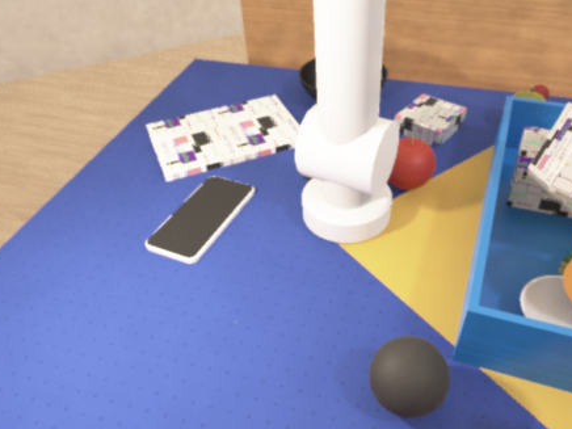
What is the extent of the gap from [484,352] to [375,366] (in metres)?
0.11

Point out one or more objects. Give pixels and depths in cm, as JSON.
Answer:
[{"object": "book", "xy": [222, 137], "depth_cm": 74.7}, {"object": "phone", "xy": [200, 219], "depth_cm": 61.1}, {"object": "ball", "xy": [409, 377], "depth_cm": 37.1}]

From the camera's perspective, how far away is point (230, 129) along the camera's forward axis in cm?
76.2

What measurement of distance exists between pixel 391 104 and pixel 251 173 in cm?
27.7

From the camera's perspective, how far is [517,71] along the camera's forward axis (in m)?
1.05

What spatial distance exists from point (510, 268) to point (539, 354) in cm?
14.2

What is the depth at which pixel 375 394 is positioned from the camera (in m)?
0.39

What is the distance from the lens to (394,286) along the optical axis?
1.704ft

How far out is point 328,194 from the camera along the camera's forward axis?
1.852 feet

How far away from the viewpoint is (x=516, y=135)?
679 mm

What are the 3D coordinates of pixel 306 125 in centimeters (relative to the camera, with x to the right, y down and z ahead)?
(2.2, -9.3, 52.9)

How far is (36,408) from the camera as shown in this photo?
444mm

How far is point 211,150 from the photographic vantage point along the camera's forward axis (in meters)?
0.72

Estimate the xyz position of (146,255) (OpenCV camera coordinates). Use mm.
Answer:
(-161, 47, 582)
